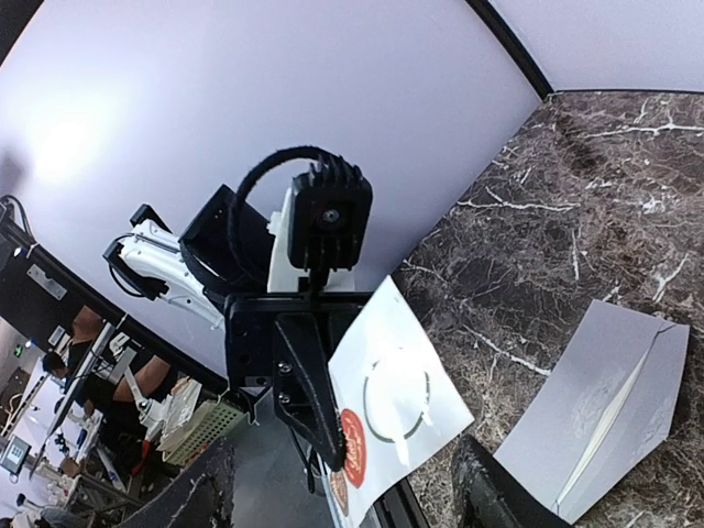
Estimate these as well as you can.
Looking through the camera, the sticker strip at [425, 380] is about 0.11 meters away.
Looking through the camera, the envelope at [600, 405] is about 0.29 meters away.
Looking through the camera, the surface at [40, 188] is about 0.58 meters away.
